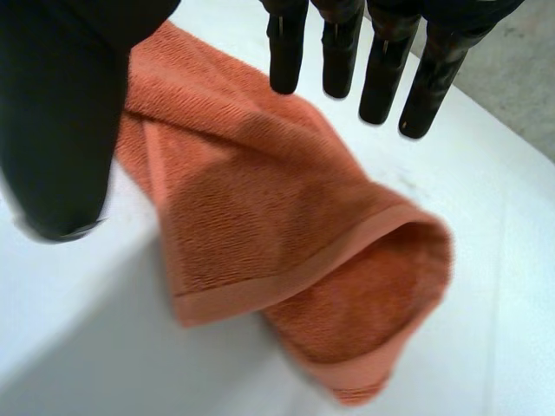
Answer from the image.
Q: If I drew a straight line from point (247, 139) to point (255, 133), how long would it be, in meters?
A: 0.007 meters
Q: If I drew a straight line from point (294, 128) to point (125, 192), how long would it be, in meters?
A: 0.119 meters
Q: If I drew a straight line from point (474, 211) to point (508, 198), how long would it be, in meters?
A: 0.095 meters
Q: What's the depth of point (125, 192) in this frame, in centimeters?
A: 19.6 centimeters
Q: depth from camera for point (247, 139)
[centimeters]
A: 23.1 centimeters
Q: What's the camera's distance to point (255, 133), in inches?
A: 9.1 inches
